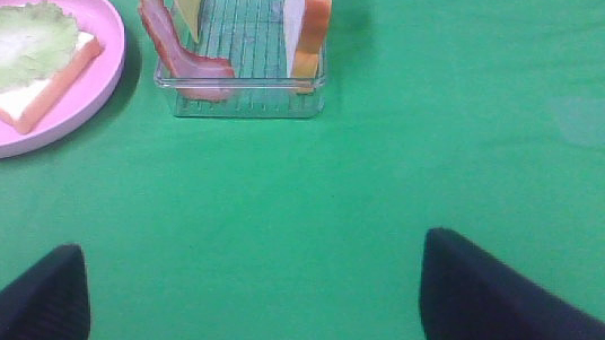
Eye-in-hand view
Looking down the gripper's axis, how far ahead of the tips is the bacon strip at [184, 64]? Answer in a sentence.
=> The forward distance from the fingertips along the gripper's pointing direction to the bacon strip at [184, 64] is 360 millimetres.
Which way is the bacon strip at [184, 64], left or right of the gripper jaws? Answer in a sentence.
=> Aligning the TCP with the bacon strip at [184, 64] requires a shift to the left.
